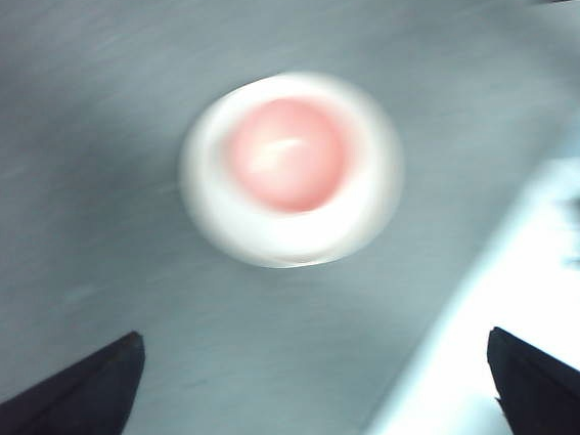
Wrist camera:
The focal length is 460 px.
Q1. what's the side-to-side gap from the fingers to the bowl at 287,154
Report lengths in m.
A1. Left: 0.032 m.

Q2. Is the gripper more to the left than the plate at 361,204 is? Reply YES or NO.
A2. YES.

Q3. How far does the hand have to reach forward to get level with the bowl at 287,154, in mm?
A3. 375 mm.

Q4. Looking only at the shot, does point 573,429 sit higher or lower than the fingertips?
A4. Lower.

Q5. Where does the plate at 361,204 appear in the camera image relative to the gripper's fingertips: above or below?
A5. Above.

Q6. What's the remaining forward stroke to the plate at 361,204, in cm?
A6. 35.0 cm.

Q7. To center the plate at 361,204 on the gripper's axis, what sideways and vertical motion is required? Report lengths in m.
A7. Right: 0.044 m / down: 0.070 m.

